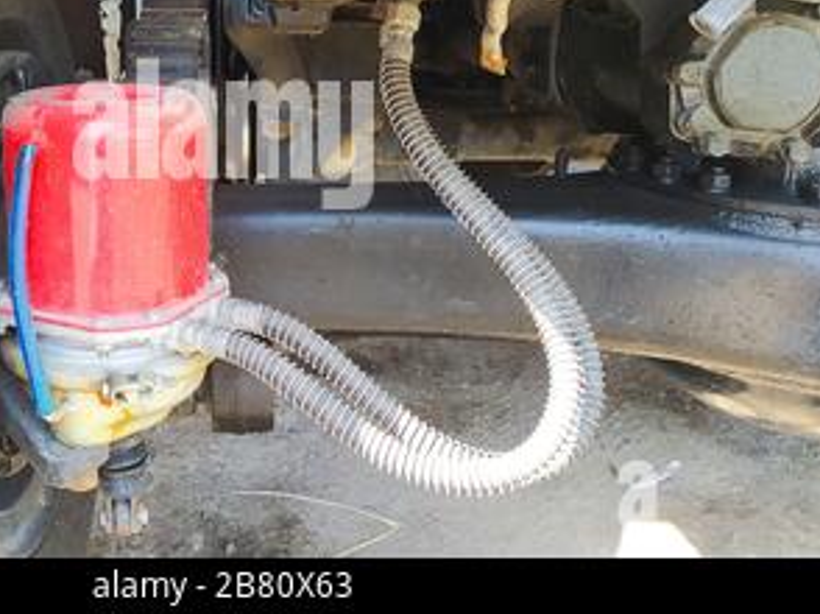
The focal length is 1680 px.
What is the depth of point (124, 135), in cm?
123.5
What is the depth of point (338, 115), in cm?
187.2
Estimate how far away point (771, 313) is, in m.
1.483
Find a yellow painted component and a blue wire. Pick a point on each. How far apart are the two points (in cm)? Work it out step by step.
Yellow painted component: pixel (115, 400), depth ~ 126.0 cm
Blue wire: pixel (23, 283), depth ~ 123.3 cm
Difference across the image ~ 11.1 cm
Depth difference = 126.0 - 123.3 = 2.7 cm
Distance = sqrt(difference across the image**2 + depth difference**2) = sqrt(11.1**2 + 2.7**2) = 11.4 cm
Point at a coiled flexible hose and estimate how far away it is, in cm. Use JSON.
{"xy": [361, 392], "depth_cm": 130.8}
